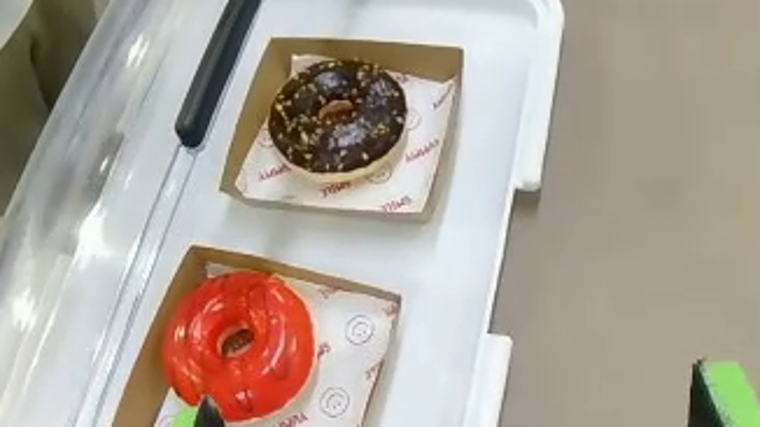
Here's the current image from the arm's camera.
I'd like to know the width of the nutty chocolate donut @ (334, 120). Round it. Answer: ~0.09 m
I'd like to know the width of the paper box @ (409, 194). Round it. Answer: ~0.15 m
